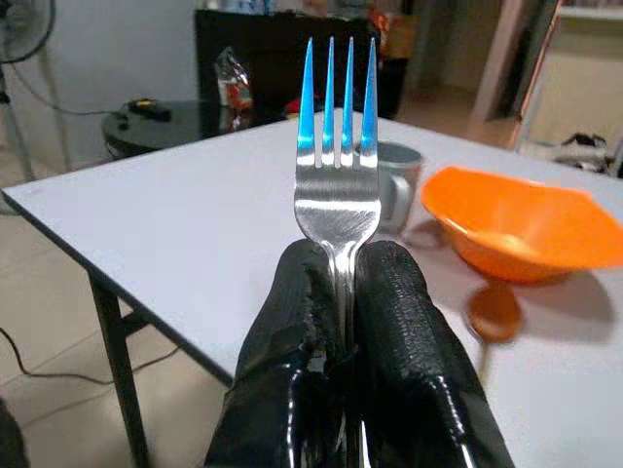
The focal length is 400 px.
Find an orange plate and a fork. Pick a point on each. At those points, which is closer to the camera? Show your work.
Orange plate: at (524, 231), depth ≈ 40.1 cm
Fork: at (336, 189), depth ≈ 11.3 cm
Depths: 11.3 < 40.1
Closer to the camera: fork
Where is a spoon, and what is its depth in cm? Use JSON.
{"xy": [490, 327], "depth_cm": 29.9}
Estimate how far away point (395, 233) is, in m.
0.407
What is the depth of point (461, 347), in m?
0.064
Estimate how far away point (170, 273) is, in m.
0.342
